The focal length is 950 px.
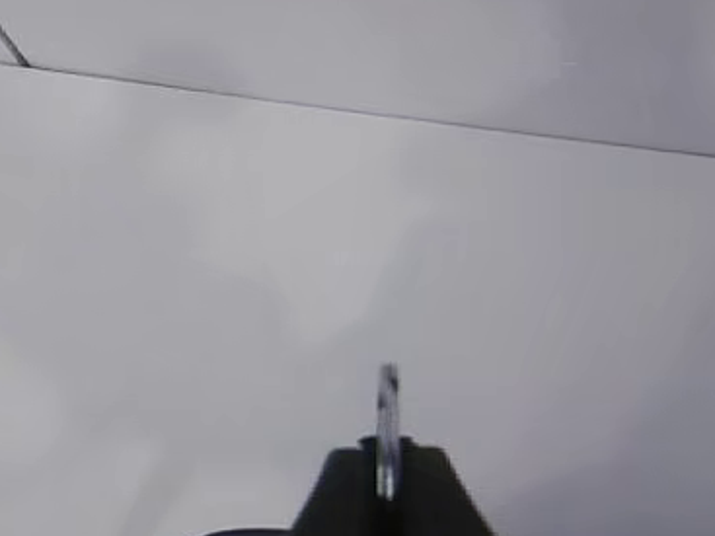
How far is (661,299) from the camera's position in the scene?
37.4 centimetres

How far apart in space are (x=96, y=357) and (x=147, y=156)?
0.350 feet

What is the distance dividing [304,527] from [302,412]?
0.295m

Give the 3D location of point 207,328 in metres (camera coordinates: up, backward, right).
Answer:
(-0.026, -0.416, -0.065)

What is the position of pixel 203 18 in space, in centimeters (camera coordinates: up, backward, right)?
(10.9, -42.9, -6.7)

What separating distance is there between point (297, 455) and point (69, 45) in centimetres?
24.2

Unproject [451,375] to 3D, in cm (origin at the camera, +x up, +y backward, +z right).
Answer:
(-4.3, -38.1, 3.8)

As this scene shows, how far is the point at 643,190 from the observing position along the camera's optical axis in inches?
15.71

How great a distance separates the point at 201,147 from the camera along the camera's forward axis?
468 mm

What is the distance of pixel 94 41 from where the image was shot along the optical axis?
0.475 metres

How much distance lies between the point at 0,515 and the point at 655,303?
0.912 ft

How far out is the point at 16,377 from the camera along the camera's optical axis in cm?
42.7

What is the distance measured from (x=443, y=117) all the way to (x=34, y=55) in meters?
0.221

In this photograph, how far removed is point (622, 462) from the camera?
1.144ft

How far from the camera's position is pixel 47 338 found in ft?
1.422

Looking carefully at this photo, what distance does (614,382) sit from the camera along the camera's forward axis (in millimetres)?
363

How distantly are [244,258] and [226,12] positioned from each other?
4.16 inches

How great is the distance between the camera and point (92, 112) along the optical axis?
1.627 ft
